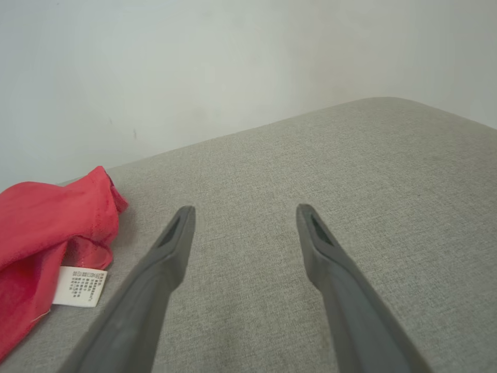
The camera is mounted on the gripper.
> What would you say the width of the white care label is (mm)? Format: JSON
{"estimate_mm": 32}
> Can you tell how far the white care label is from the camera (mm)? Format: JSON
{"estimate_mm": 178}
